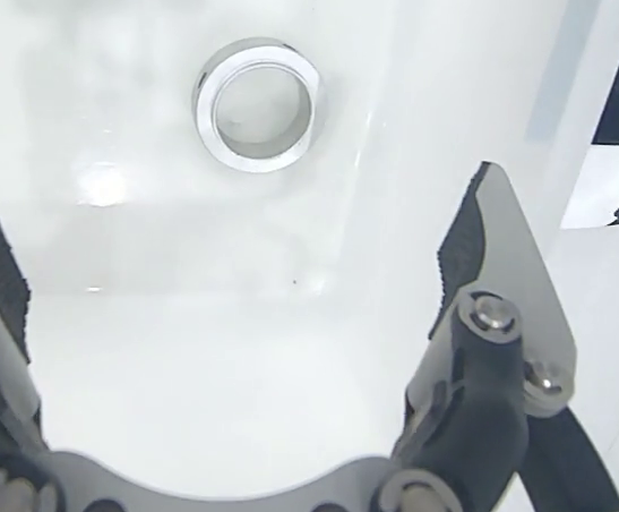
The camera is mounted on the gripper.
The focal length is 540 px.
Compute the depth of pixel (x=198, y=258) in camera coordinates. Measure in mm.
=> Its depth is about 234 mm.
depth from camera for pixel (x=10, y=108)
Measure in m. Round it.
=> Close to 0.18 m.
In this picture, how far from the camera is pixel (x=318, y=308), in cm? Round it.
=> Looks like 27 cm.
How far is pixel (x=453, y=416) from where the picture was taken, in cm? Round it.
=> 8 cm from the camera.
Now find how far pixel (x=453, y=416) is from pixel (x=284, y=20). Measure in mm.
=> Close to 153 mm.
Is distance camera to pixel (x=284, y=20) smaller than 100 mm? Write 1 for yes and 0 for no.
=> 0
